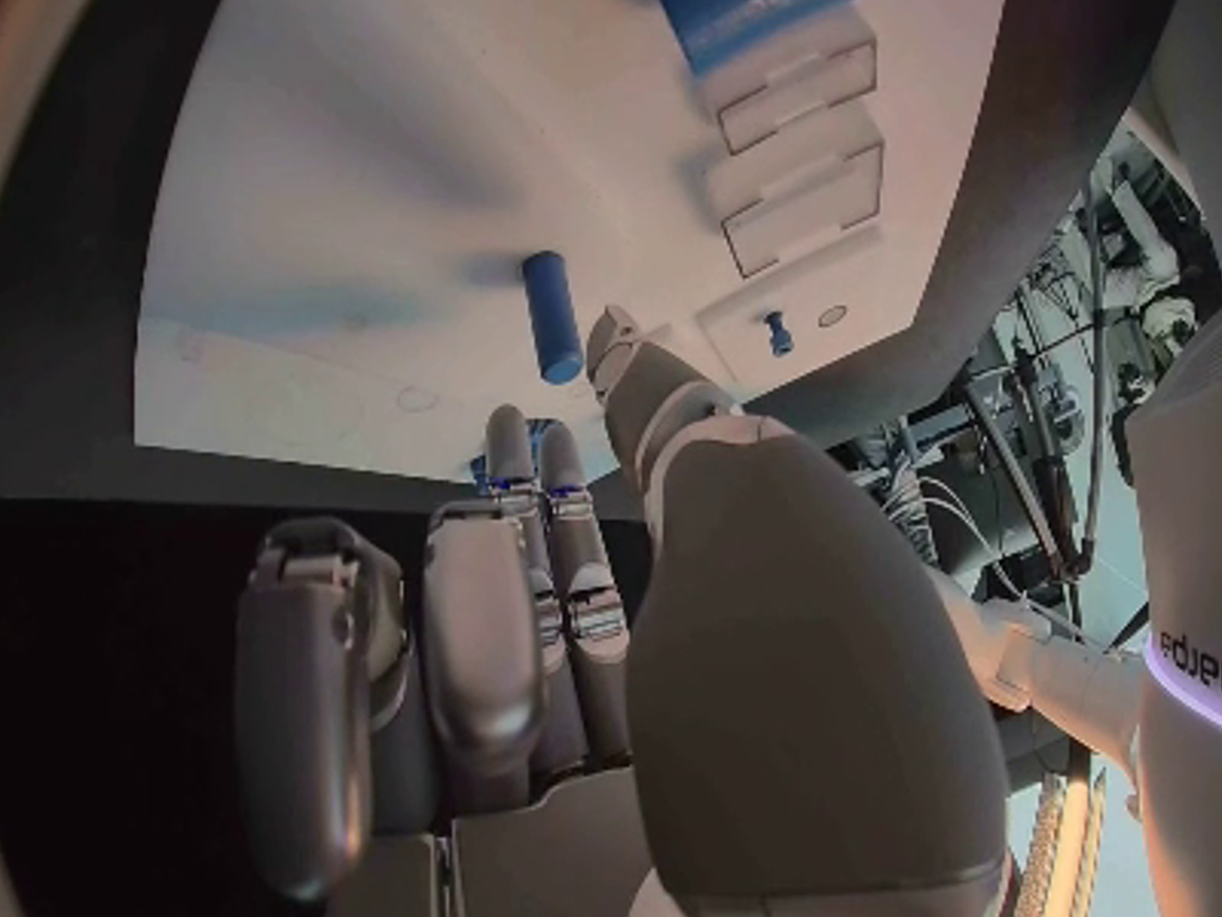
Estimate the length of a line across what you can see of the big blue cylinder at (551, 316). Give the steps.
Real span: about 4.2 cm
Opposite edges: (540, 256), (564, 379)
Span in the image = sqrt((564 - 540)^2 + (379 - 256)^2) = 125 px
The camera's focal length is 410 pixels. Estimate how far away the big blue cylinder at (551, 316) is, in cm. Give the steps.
Depth = focal length * real span / span in the image = 410 * 4.2 / 125 = 13.8 cm
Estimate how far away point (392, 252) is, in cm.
11.6
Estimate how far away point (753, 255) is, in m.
0.156
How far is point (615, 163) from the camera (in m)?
0.121
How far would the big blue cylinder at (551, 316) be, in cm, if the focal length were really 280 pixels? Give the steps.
Depth = focal length * real span / span in the image = 280 * 4.2 / 125 = 9.4 cm
